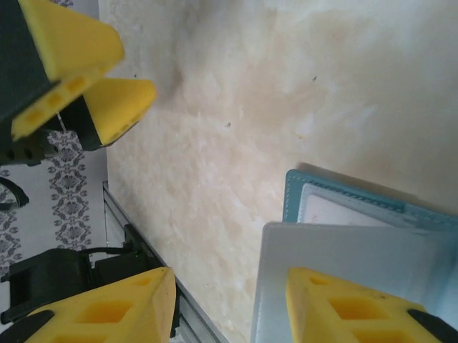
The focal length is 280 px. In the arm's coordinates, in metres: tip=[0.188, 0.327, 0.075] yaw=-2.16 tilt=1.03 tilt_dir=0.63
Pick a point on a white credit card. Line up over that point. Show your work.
White credit card: pixel (322, 211)
Where the gripper would land: (272, 266)
Error right in the picture: about -0.009 m (measured parallel to the ground, though from here the point appears right of the landing spot)
Error up in the picture: about 0.012 m
Picture right, in the arm's axes = (cos(yaw), sin(yaw)) = (cos(-2.16), sin(-2.16)) = (-0.556, -0.831)
Picture up, in the arm's axes = (-sin(yaw), cos(yaw)) = (0.831, -0.556)
Move = error right * picture right + error up * picture up = -0.009 * (-0.556, -0.831) + 0.012 * (0.831, -0.556) = (0.015, 0.001) m
New position = tip + move = (0.188, 0.327) + (0.015, 0.001) = (0.203, 0.328) m
Length of the move = sqrt(0.015^2 + 0.001^2) = 0.015 m
Lined up before the move (within 0.02 m)? 0.015 < 0.02, so yes
